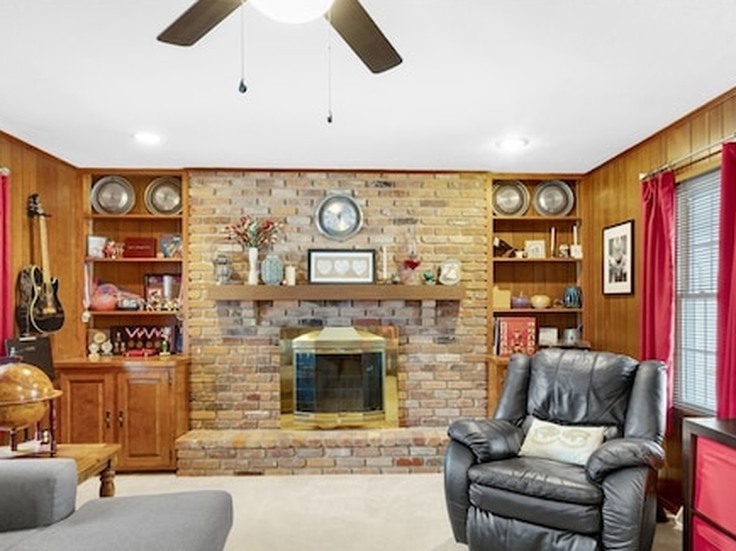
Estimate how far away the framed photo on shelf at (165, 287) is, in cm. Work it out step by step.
Edges: (144, 287), (181, 287)
True span ≈ 32.0 cm
Span in the image = 181 − 144 = 37 px
Focal length ≈ 550 px
Distance = focal length × true span / span in the image = 550 × 32.0 / 37 = 475.7 cm
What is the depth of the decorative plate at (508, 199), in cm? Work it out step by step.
Edges: (491, 199), (529, 199)
True span ≈ 33.3 cm
Span in the image = 529 − 491 = 38 px
Distance = focal length × true span / span in the image = 550 × 33.3 / 38 = 482.0 cm
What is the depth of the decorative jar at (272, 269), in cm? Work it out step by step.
Edges: (273, 252), (273, 285)
True span ≈ 27.3 cm
Span in the image = 285 − 252 = 33 px
Distance = focal length × true span / span in the image = 550 × 27.3 / 33 = 455.0 cm
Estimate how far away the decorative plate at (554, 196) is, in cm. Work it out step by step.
Edges: (532, 198), (575, 198)
True span ≈ 37.8 cm
Span in the image = 575 − 532 = 43 px
Distance = focal length × true span / span in the image = 550 × 37.8 / 43 = 483.5 cm
